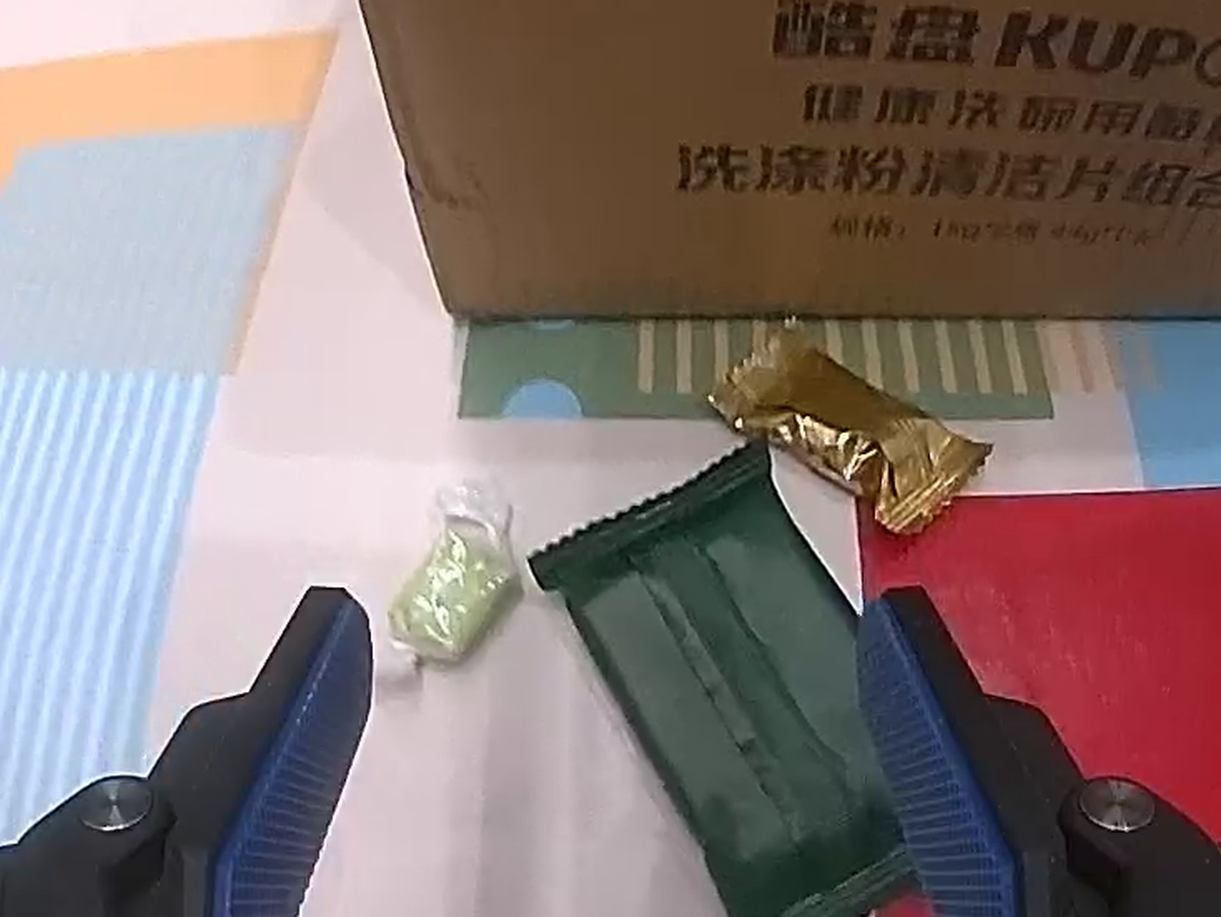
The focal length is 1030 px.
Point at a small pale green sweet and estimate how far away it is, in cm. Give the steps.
Position in the image: (453, 598)
Edge pixels: (423, 557), (515, 599)
Apparent size = √((515 - 423)² + (599 - 557)²) = 101 px
True size ≈ 2.0 cm
Depth = focal length · true size / apparent size = 1030 · 2.0 / 101 = 20.4 cm
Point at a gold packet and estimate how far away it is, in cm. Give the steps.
Position in the image: (852, 431)
Edge pixels: (733, 361), (956, 500)
Apparent size = √((956 - 733)² + (500 - 361)²) = 263 px
True size ≈ 5.6 cm
Depth = focal length · true size / apparent size = 1030 · 5.6 / 263 = 21.9 cm
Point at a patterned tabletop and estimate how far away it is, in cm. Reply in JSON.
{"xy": [95, 282], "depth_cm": 25.3}
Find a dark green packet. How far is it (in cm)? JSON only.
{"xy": [727, 714], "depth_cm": 17.6}
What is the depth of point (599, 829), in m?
0.17
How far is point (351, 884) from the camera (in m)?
0.17
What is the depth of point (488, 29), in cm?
15.9
